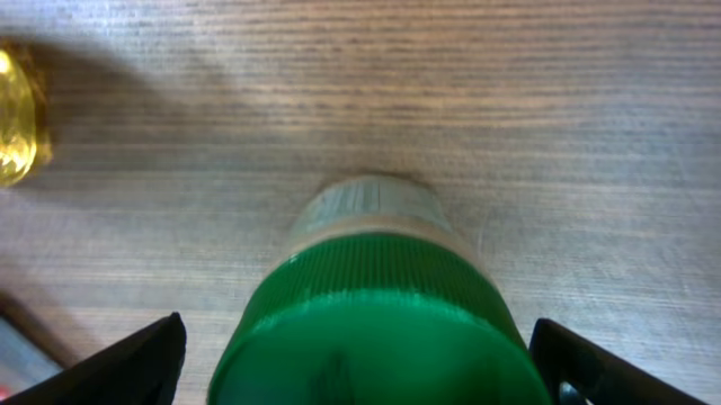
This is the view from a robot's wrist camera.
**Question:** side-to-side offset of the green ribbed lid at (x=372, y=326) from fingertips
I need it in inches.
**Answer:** right: 0.1

